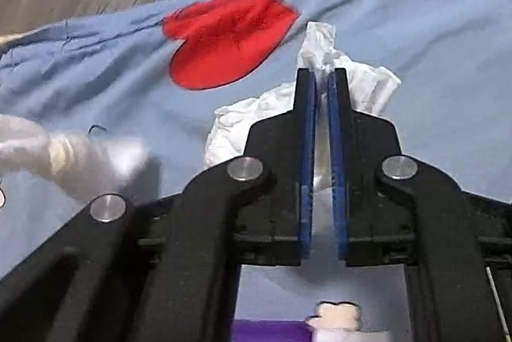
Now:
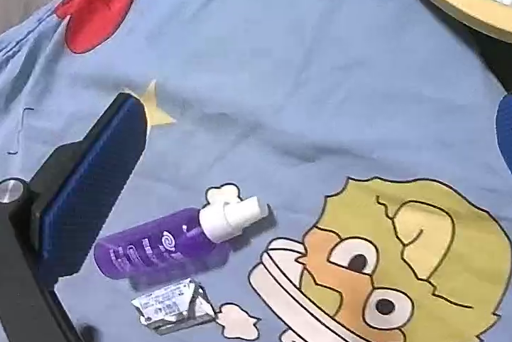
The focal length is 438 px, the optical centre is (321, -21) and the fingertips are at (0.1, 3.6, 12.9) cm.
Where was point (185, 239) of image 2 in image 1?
out of view
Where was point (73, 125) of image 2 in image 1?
[162, 171]
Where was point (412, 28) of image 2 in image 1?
out of view
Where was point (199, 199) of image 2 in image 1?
[307, 308]
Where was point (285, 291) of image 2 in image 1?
out of view
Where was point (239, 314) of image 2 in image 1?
out of view
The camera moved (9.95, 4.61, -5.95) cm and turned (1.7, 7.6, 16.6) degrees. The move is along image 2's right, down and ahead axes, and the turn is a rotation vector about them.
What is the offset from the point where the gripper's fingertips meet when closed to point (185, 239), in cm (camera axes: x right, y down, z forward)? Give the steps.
Same point in image 1: out of view, so can't triangulate
Depth ≈ 21.7 cm
Right of the camera ≈ -8.0 cm
Down from the camera ≈ 15.4 cm
From the fingertips = (right, down, depth) - fingertips = (-8.0, 15.4, 21.7) - (0.1, 3.6, 12.9) = (-8.1, 11.8, 8.8) cm
Would closing now pinch that exact spot? no
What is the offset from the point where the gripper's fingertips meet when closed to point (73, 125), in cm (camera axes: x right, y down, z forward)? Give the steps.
Same point in image 1: (162, 171)
Lens distortion: significant, but it mostly cancels in the depth
Without the rotation = (162, 171) rotated by (-1.7, -7.6, -16.6) degrees = (160, 246)
Shift in y = 246 - 125 = 121 px
Pixels from centre = 246 - (-21) = 267 px
Depth = (focal length * move down - pixels from centre * move ahead) / shift = (438 * 4.61 - 267 * (-5.95)) / 121 = (2019.18 - (-1588.65)) / 121 = 3607.83 / 121 = 29.8 cm
Right of the camera ≈ -20.0 cm
Down from the camera ≈ 11.8 cm
From the fingertips = (right, down, depth) - fingertips = (-20.0, 11.8, 29.8) - (0.1, 3.6, 12.9) = (-20.1, 8.2, 16.9) cm
Would closing now pinch that exact spot? no
